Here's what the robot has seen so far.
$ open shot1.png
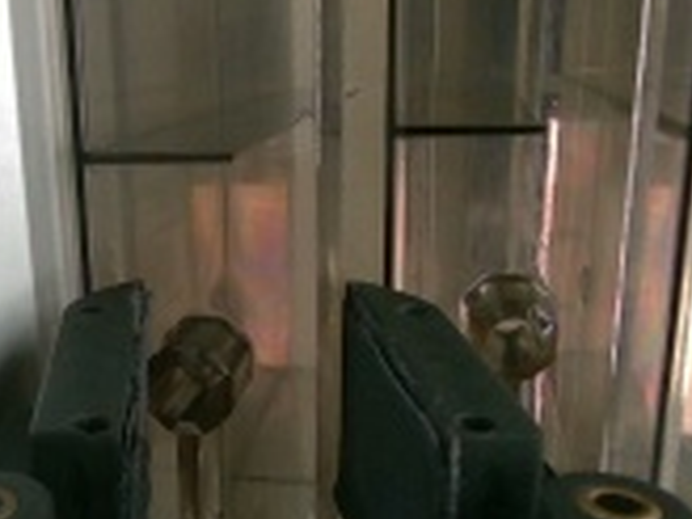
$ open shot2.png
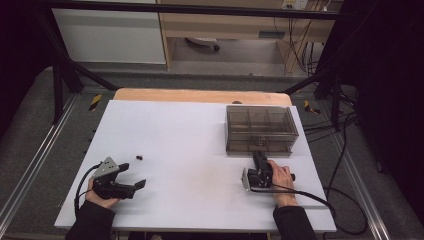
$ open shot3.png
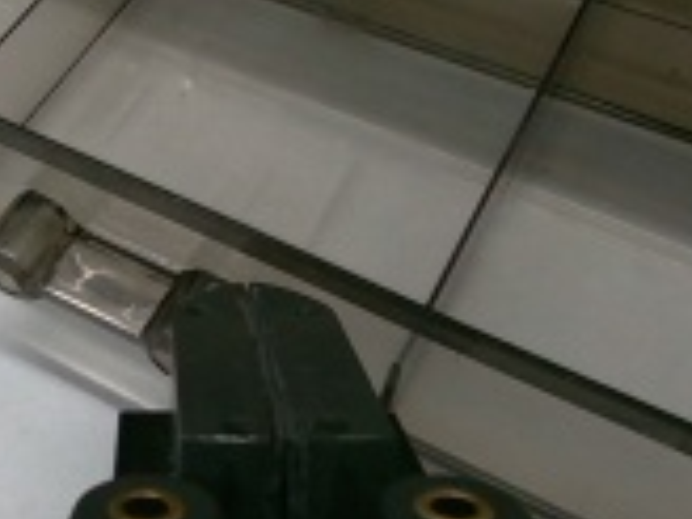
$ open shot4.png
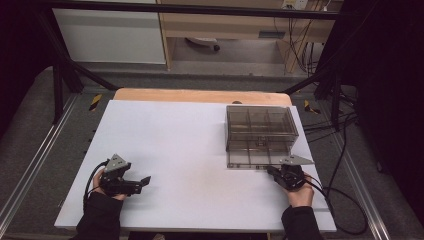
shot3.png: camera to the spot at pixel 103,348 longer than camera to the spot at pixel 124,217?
Yes.
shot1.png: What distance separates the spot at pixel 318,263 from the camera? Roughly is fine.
0.10 meters.
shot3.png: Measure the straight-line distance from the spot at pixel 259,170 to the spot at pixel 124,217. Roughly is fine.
0.04 meters.
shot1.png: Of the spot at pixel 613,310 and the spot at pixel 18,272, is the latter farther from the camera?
No.
